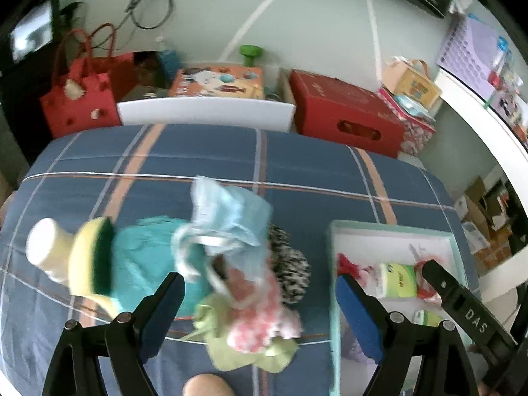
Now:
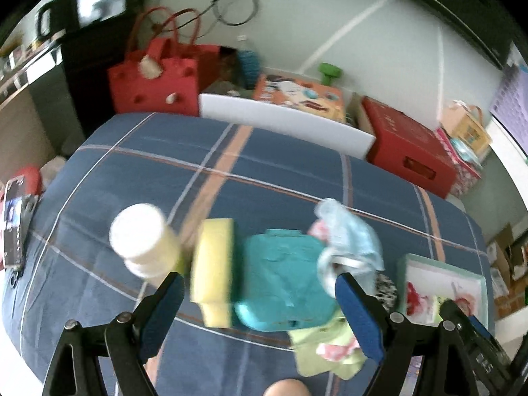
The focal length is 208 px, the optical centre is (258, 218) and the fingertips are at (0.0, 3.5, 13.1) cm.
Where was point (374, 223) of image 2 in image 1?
[292, 194]
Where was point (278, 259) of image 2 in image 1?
[137, 247]
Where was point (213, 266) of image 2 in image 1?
[80, 262]
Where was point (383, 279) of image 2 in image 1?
[291, 255]
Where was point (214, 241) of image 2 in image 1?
[82, 241]
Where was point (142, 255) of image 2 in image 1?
[44, 262]
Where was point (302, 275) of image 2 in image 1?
[161, 260]
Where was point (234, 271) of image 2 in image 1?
[95, 264]
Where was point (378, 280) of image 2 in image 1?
[286, 257]
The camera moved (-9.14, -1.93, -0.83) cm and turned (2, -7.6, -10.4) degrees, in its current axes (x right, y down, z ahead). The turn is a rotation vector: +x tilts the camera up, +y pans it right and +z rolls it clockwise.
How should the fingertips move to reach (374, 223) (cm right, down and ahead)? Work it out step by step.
Match in image 1: (292, 194)
Lens distortion: too large to triangulate
Depth by eye ≈ 29.7 cm
Right of the camera ≈ 18.6 cm
Down from the camera ≈ 0.7 cm
Offset = (right, down, depth) − fingertips = (18.6, 0.7, 29.7) − (0.0, 3.5, 13.1) = (18.6, -2.8, 16.6) cm
If I closed now, would that point be between the fingertips? no
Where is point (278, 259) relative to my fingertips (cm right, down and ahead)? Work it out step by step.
Match in image 1: (137, 247)
Lens distortion: too large to triangulate
Depth by eye ≈ 15.9 cm
Right of the camera = (x − centre x) × depth ÷ focal length = (278 − 258) × 15.9 ÷ 208 = 1.5 cm
Down from the camera = (y − centre y) × depth ÷ focal length = (259 − 218) × 15.9 ÷ 208 = 3.1 cm
Offset = (right, down, depth) − fingertips = (1.5, 3.1, 15.9) − (0.0, 3.5, 13.1) = (1.5, -0.4, 2.8) cm
If I closed now, would that point be between the fingertips? no
